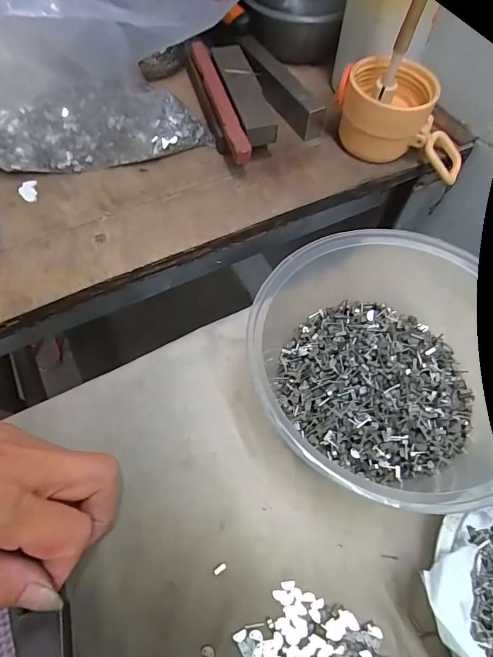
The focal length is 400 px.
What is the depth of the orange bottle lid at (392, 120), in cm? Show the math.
Edges: (348, 64), (454, 183)
True span: about 11.8 cm
Apparent span = sqrt((454 - 348)^2 + (183 - 64)^2) = 159 px
Depth = focal length * true span / apparent span = 400 * 11.8 / 159 = 29.7 cm
